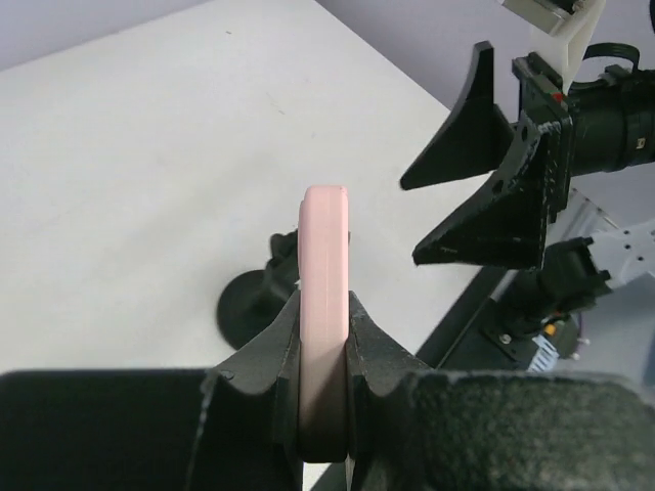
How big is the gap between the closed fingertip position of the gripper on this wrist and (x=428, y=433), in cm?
11.6

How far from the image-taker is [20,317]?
435 millimetres

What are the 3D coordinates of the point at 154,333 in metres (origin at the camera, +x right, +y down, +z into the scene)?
(-0.204, 0.095, 0.463)

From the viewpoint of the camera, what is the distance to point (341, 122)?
696mm

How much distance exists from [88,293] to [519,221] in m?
0.46

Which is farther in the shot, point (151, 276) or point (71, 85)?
point (71, 85)

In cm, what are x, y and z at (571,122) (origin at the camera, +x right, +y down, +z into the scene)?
(11.3, -6.1, 18.7)

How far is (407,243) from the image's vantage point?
0.61m

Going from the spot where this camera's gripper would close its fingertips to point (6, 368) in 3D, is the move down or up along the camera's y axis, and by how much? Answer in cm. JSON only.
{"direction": "down", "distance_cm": 10.4}

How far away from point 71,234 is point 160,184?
127mm

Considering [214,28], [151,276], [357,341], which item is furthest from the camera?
[214,28]

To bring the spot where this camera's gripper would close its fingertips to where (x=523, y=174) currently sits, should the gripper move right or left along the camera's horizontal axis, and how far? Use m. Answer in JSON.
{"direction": "right", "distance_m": 0.103}

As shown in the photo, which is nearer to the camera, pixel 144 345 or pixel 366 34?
pixel 144 345

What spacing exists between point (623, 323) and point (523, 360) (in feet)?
0.75

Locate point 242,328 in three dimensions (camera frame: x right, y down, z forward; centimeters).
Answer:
(-10.5, 9.2, 48.0)

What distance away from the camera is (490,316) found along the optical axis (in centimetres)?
58.8

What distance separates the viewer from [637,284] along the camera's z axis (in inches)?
27.66

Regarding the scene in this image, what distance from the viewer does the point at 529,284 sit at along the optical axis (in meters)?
0.56

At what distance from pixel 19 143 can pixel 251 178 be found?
30.3 cm

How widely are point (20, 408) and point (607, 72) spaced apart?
312mm

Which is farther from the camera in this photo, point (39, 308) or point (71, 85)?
point (71, 85)

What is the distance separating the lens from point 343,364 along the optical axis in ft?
0.32

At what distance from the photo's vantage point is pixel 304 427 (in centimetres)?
9.6

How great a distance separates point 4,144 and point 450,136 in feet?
1.84

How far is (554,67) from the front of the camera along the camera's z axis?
0.22 m

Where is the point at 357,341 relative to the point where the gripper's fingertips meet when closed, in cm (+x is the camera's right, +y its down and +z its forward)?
(0.8, 0.4, -5.5)

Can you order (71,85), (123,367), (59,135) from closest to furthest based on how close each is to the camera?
(123,367), (59,135), (71,85)
